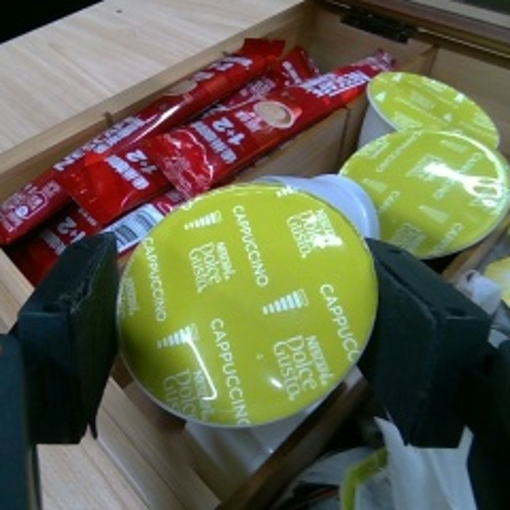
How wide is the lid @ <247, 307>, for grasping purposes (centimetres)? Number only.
5

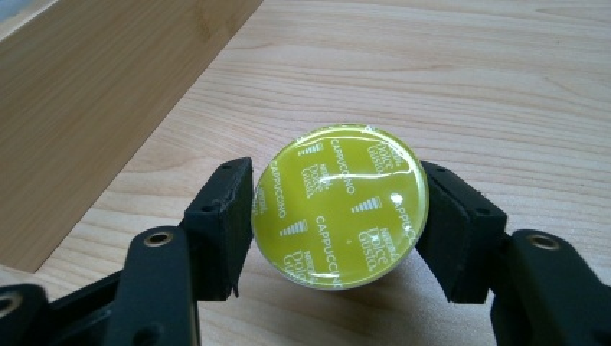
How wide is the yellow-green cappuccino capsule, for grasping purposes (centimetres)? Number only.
5

